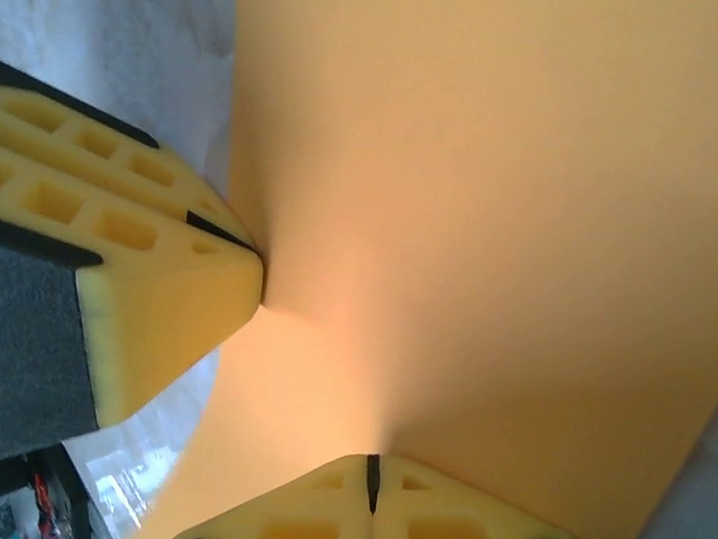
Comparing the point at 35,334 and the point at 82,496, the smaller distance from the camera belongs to the point at 35,334.
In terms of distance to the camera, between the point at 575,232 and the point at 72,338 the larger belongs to the point at 72,338.
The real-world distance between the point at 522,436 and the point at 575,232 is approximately 1.2 in.
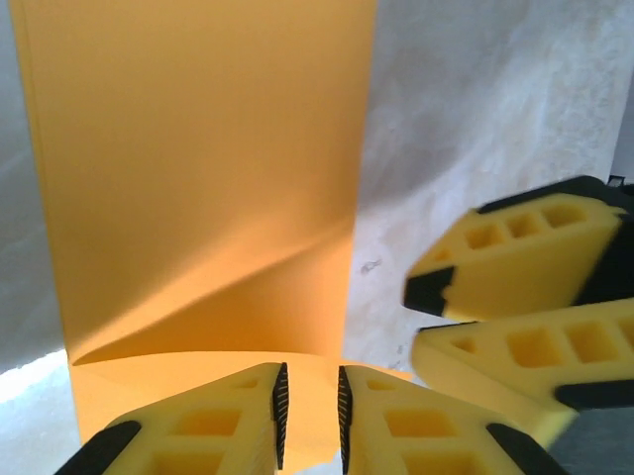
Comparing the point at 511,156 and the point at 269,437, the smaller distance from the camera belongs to the point at 269,437.
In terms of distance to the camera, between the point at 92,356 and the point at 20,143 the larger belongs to the point at 92,356.
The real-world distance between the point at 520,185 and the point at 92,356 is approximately 11.1 in.
